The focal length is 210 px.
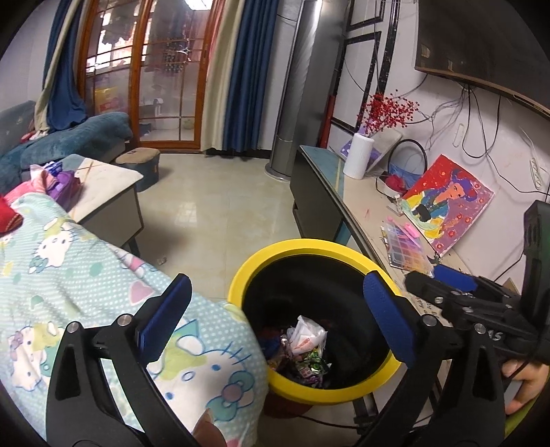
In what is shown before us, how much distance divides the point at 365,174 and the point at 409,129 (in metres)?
0.320

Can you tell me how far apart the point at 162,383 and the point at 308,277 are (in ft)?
1.021

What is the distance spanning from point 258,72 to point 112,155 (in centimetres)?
147.9

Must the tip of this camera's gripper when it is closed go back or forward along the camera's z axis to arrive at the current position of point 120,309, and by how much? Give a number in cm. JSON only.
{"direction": "forward", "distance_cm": 2.2}

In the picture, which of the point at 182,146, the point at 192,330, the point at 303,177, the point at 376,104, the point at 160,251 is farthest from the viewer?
the point at 182,146

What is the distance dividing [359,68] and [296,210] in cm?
113.3

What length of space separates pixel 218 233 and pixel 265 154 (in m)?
1.196

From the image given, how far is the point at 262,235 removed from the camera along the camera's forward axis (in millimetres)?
1158

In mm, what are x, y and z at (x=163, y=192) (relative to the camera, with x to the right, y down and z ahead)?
(-769, -183, 1316)

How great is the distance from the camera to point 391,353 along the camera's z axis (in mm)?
214

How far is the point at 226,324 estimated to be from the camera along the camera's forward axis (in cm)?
18.0

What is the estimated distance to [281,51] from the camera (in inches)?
56.81

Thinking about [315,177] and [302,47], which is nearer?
[315,177]

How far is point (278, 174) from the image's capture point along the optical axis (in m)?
1.747

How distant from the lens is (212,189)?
4.744 feet

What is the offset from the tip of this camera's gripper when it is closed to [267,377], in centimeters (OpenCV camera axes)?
(-0.6, 11.0, 2.4)

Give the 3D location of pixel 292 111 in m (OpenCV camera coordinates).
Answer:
(0.135, -0.817, 1.464)

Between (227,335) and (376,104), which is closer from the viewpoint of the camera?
(227,335)

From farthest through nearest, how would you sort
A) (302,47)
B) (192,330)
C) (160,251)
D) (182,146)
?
(182,146), (302,47), (160,251), (192,330)

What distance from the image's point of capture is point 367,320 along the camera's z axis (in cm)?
32.6

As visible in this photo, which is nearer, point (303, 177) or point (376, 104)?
point (376, 104)

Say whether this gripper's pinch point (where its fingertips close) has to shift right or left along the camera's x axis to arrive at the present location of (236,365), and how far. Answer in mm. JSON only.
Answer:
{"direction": "left", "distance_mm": 31}

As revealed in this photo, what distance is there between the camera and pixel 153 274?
21.6 cm

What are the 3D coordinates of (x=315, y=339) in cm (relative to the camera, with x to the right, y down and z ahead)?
(7.8, 23.1, 35.4)

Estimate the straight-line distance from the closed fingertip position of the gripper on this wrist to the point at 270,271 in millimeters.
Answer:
214

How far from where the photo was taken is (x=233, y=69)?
4.567 ft

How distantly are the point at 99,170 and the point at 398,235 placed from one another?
1103 mm
